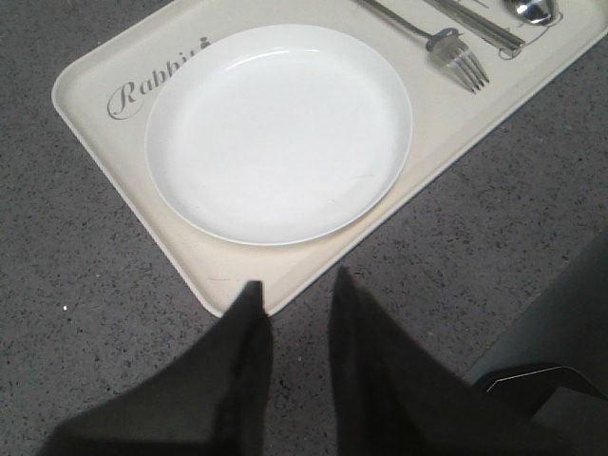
In this image, the surface at (191, 144) is behind the surface at (86, 368) by roughly 6.6 centimetres.
In this image, the surface at (45, 242) is behind the surface at (346, 377) by roughly 22.3 centimetres.
In this image, the surface at (242, 87) is behind the surface at (431, 281) by roughly 8.2 centimetres.
The camera is separated from the surface at (542, 228) by 29.2 centimetres.
